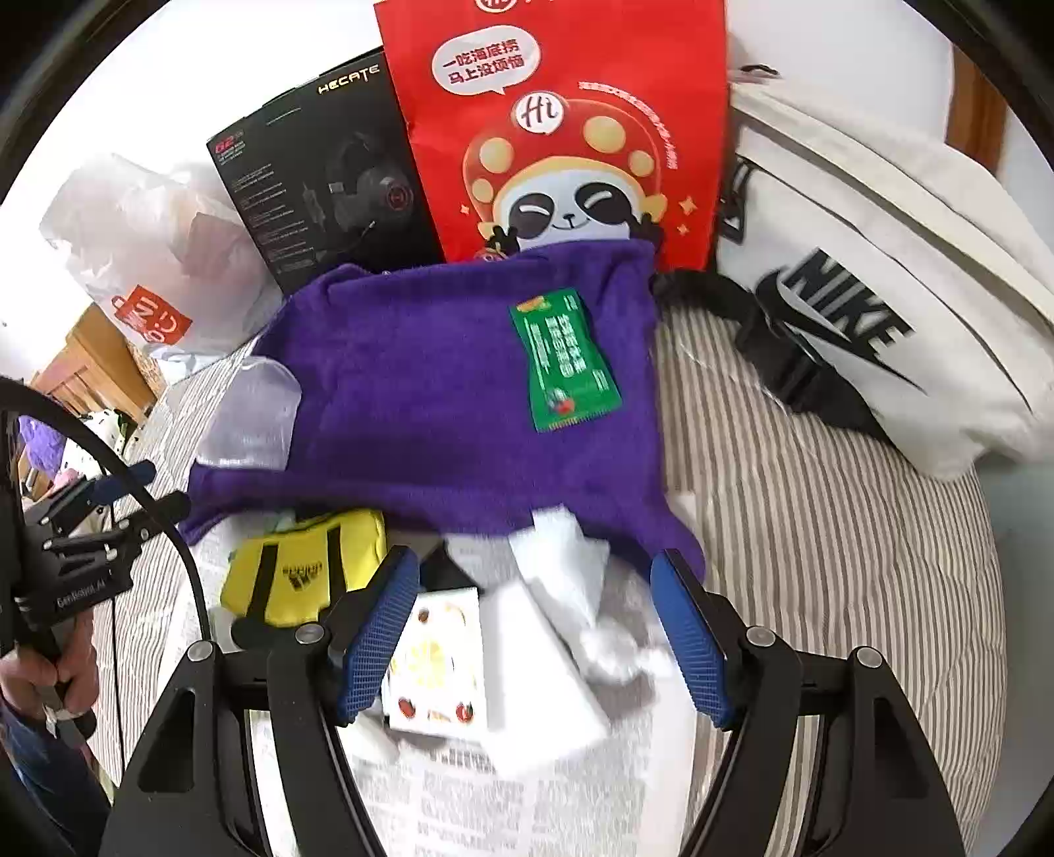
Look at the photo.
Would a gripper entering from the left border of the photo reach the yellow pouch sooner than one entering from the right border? yes
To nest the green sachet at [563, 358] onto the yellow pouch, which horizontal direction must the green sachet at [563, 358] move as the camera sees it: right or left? left
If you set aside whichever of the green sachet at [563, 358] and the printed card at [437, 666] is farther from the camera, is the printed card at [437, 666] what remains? yes
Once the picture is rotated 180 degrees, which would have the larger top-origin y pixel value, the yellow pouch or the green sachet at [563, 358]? the green sachet
